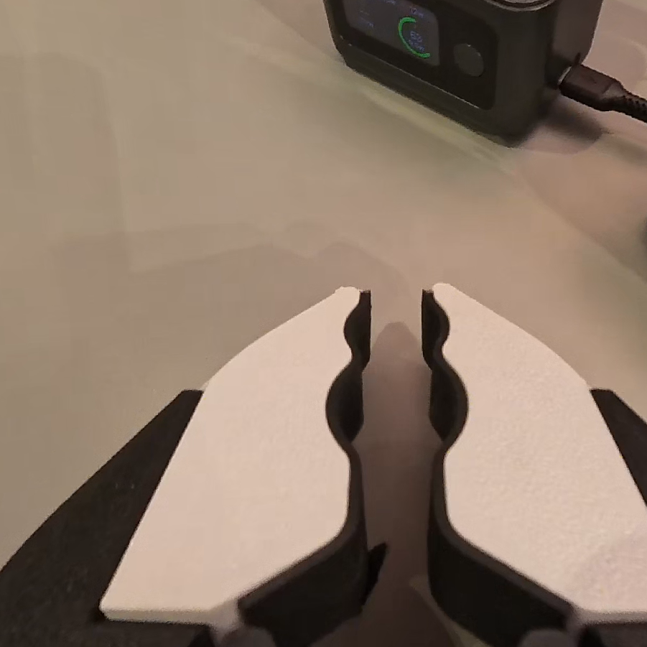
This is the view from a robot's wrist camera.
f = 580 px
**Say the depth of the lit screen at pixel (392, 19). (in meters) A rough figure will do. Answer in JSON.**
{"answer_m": 0.16}

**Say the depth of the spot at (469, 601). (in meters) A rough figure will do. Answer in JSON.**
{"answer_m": 0.07}

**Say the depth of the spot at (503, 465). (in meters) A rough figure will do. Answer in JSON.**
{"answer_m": 0.08}

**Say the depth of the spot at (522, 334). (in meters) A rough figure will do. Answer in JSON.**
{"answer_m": 0.10}

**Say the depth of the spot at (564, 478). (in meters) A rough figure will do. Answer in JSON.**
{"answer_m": 0.07}

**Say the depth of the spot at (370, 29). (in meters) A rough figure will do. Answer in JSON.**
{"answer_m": 0.17}

